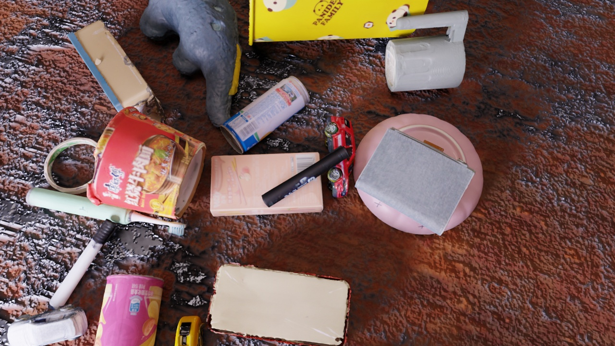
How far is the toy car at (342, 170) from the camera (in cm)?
63.7
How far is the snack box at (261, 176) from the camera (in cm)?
63.1
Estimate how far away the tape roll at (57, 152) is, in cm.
64.1
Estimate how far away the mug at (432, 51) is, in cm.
67.1
